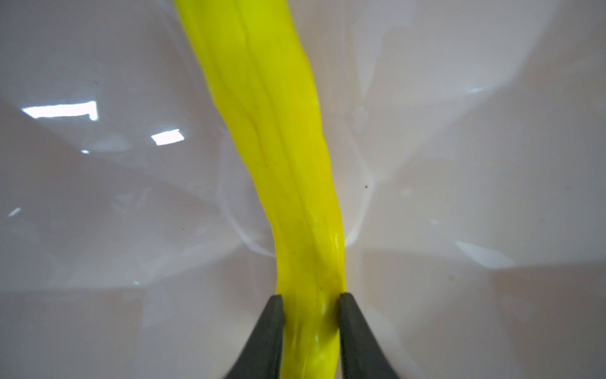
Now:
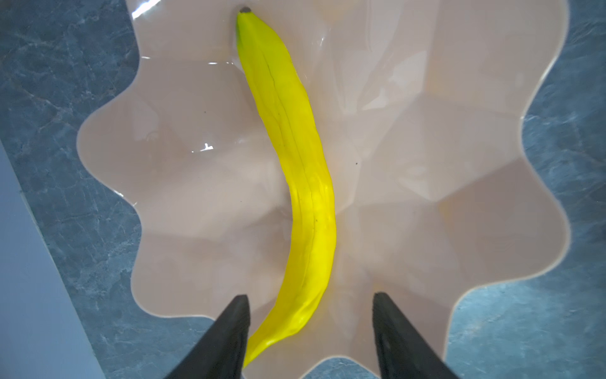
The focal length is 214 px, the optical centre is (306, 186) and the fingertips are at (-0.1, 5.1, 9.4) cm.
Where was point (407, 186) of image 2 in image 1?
[447, 235]
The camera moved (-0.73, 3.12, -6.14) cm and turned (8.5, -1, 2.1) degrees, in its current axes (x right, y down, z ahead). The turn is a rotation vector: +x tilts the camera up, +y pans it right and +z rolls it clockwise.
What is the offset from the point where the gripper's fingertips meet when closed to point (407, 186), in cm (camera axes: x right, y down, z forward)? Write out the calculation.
Same point in image 1: (447, 235)
Lens distortion: small
Without the rotation = (447, 235) rotated by (-8.5, 1, -2.1) degrees = (461, 265)
Shift in y = 265 - 186 = 79 px
Pixels from centre = 265 - 186 = 79 px
Depth = (focal length × move down - pixels from centre × move ahead) / shift = (214 × 3.12 - 79 × (-6.14)) / 79 = (667.68 - (-485.06)) / 79 = 1152.74 / 79 = 14.6 cm
Right of the camera = (x - centre x) × depth / focal length = (407 - 306) × 14.6 / 214 = 6.9 cm
Down from the camera = (y - centre y) × depth / focal length = (186 - 186) × 14.6 / 214 = 0.0 cm
From the fingertips = (right, down, depth) - fingertips = (6.9, 0.0, 14.6) - (-0.1, 5.1, 9.4) = (7.0, -5.1, 5.2) cm
Is that point where the fingertips would close? no
